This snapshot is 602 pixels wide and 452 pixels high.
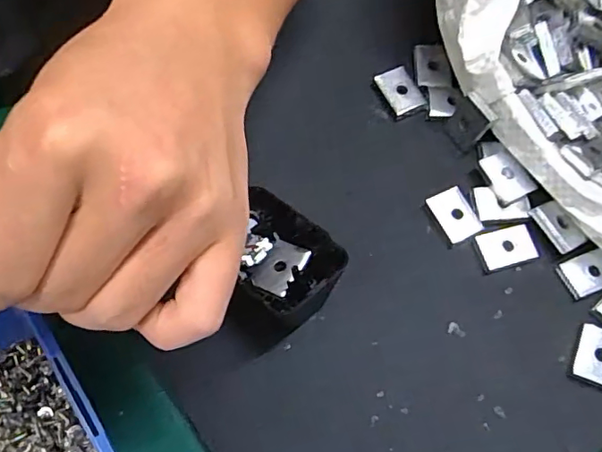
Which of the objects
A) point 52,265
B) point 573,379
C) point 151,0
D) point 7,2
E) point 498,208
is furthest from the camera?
point 498,208

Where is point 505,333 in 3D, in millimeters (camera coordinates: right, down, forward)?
(100, 55, 274)

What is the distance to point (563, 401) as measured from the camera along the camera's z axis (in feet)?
0.868

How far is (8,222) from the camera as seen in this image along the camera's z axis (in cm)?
13.2

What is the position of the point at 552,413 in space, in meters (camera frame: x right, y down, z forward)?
(0.118, 0.091, 0.260)

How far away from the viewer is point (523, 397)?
0.857 ft

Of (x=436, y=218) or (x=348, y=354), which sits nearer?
(x=348, y=354)

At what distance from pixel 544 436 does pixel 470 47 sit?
0.193 meters

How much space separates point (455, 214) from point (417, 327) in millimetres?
64

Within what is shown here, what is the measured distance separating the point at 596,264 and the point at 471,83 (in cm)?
11.2

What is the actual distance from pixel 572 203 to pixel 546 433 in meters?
0.112

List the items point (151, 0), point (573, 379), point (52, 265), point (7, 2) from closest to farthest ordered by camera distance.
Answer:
1. point (52, 265)
2. point (151, 0)
3. point (7, 2)
4. point (573, 379)

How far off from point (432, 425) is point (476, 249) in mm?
95

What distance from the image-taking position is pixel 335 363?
0.859ft

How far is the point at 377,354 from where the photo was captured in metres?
0.263

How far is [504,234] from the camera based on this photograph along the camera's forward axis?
29.1 centimetres

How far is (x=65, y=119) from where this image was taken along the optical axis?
5.06 inches

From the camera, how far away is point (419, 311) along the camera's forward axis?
0.907 feet

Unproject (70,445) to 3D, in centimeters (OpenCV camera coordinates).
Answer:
(-10.4, 9.9, 22.2)

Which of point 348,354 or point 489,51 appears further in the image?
point 489,51

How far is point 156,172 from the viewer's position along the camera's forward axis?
137 millimetres

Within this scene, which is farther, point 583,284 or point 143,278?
point 583,284

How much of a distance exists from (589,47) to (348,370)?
22.3cm
